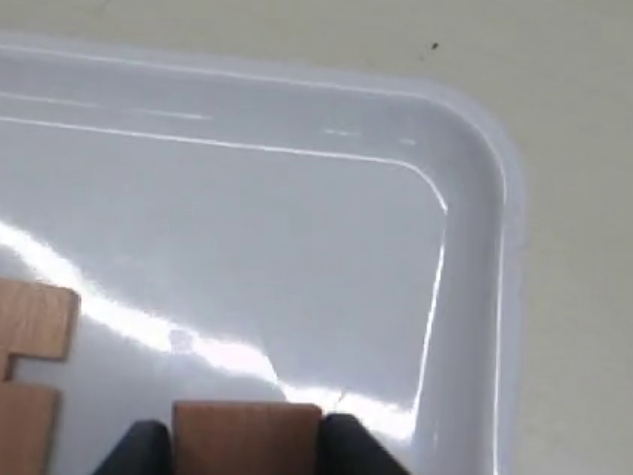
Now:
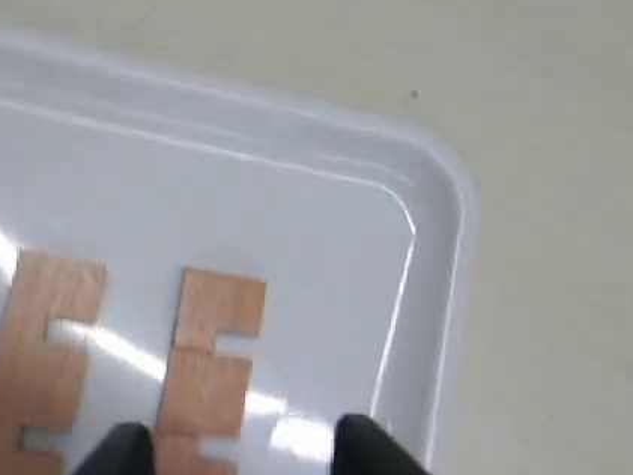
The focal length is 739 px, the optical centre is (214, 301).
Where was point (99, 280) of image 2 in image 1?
[68, 306]
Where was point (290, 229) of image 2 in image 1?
[293, 227]
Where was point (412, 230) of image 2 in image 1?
[444, 211]
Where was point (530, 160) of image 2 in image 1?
[595, 112]
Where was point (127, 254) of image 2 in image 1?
[102, 274]
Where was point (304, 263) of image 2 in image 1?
[312, 266]
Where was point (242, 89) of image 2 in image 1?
[222, 73]
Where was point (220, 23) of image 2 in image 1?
[195, 4]
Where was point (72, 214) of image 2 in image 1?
[39, 235]
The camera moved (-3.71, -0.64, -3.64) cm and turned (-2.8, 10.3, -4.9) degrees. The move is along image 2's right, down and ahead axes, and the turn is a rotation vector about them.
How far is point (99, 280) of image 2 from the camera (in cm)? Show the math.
Same point in image 1: (68, 306)
Lens distortion: small
Corrected for the turn = (68, 306) rotated by (2.8, -10.3, 4.9) degrees = (-75, 250)
Disparity in x = -75 - 99 = -174 px
Pixels from centre = -75 - 214 = -289 px
Depth = (focal length × move right - pixels from centre × move ahead) / disparity = (739 × (-3.71) - (-289) × (-3.64)) / (-174) = (-2741.69 - 1051.96) / (-174) = -3793.65 / (-174) = 21.8 cm
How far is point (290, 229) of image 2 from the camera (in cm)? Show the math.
Same point in image 1: (293, 227)
Lens distortion: small
Corrected for the turn = (293, 227) rotated by (2.8, -10.3, 4.9) degrees = (168, 192)
Disparity in x = 168 - 290 = -122 px
Pixels from centre = 168 - 214 = -46 px
Depth = (focal length × move right - pixels from centre × move ahead) / disparity = (739 × (-3.71) - (-46) × (-3.64)) / (-122) = (-2741.69 - 167.44) / (-122) = -2909.13 / (-122) = 23.8 cm
